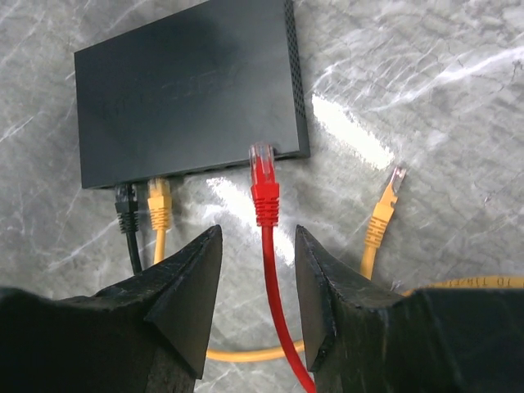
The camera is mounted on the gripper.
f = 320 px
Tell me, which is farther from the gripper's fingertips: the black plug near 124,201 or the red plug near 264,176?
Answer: black plug
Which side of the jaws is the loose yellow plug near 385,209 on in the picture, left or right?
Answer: right
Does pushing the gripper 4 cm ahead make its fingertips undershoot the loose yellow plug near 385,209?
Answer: No
